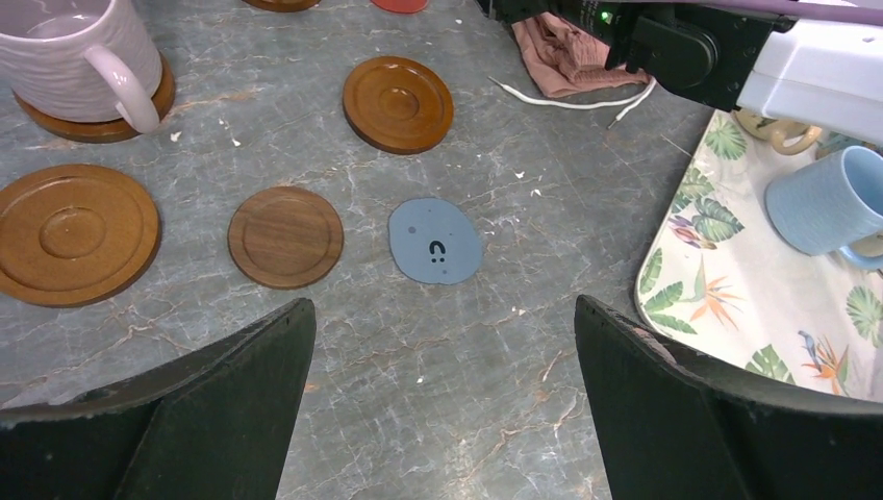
Prompt: Before the grasp: does the blue coaster fit within a 6 inches grip aperture?
Response: Yes.

Prompt: Can you tell how far the rimmed brown disc at (78, 210) is from the camera?
Response: 12.9 inches.

Prompt: Does the smaller brown disc at (286, 226) fit in 6 inches of space side to side?
Response: Yes.

